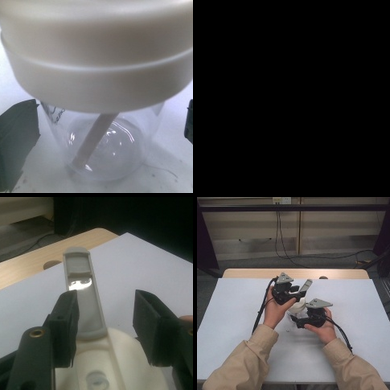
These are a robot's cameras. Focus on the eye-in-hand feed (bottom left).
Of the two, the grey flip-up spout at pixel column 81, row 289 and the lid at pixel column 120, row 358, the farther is the grey flip-up spout.
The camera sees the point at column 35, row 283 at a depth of 30.9 cm.
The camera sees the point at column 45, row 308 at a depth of 27.3 cm.
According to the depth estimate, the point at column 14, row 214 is 137.9 cm from the camera.
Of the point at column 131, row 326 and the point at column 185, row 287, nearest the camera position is the point at column 131, row 326.
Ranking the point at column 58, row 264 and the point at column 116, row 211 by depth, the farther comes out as the point at column 116, row 211.
